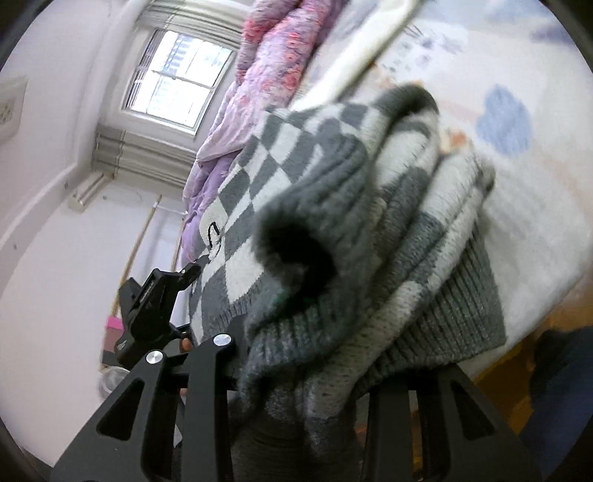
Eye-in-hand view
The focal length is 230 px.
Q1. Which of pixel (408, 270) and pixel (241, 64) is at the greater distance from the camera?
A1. pixel (241, 64)

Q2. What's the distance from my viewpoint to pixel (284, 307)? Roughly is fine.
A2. ~66 mm

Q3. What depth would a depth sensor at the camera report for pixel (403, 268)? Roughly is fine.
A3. ~63 mm

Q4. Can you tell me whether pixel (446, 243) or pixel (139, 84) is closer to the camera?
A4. pixel (446, 243)

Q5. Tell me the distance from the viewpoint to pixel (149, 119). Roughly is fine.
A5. ~2390 mm

